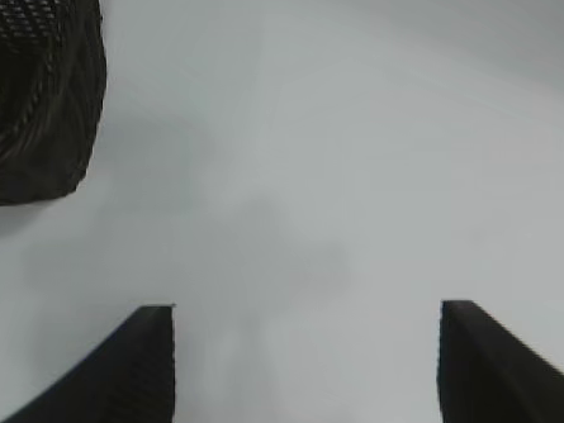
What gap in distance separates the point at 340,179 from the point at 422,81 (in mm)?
105

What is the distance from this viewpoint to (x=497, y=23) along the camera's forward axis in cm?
48.8

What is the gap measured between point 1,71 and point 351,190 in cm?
28.8

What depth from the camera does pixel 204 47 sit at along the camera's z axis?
1.655ft

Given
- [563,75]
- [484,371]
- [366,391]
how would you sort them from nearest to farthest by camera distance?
[484,371], [366,391], [563,75]

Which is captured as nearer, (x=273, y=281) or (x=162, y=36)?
(x=273, y=281)

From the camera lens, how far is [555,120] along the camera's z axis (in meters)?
0.42

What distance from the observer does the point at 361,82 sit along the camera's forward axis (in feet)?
1.52

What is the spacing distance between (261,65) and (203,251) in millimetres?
166

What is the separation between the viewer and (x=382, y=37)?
49.1cm

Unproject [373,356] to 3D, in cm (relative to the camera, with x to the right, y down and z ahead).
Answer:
(4.8, 7.5, 34.2)

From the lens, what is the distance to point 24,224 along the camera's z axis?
0.42 metres

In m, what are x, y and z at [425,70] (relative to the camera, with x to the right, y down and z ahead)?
(0.103, -0.102, 0.465)

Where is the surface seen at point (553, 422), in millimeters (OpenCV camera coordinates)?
(33, 25, 79)

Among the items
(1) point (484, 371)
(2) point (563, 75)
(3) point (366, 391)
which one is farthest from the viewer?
(2) point (563, 75)

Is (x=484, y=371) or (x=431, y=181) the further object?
(x=431, y=181)

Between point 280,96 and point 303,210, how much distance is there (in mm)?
104

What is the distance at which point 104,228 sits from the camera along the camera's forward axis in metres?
0.41

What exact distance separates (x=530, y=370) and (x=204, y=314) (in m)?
0.29

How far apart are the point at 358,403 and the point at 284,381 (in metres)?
0.04

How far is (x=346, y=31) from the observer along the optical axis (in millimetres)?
499

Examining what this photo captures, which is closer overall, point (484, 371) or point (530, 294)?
point (484, 371)

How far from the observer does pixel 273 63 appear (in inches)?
19.06
